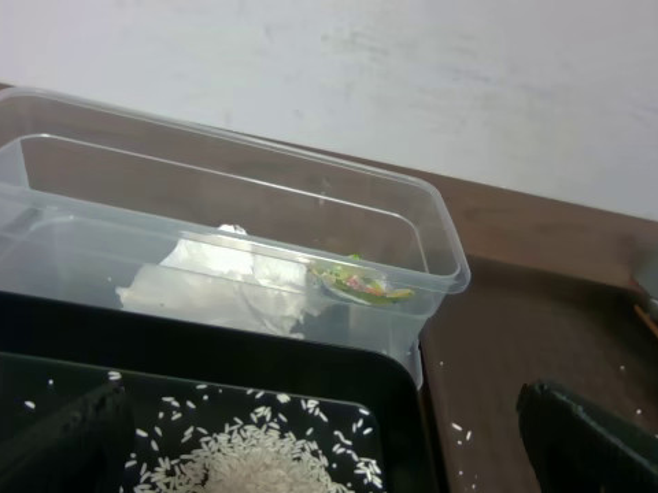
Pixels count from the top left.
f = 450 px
- What is the distance between point (495,25) and the little yellow-green wrapper at (361,282), measured point to point? Report lengths in mm. Return JSON.
- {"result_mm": 440}
- For this image, determine the depth of the crumpled white napkin. Report lengths in mm. Return JSON.
- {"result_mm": 252}
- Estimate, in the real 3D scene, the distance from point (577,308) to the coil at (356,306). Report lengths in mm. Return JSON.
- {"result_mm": null}
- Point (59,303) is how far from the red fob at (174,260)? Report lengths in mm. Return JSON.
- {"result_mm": null}
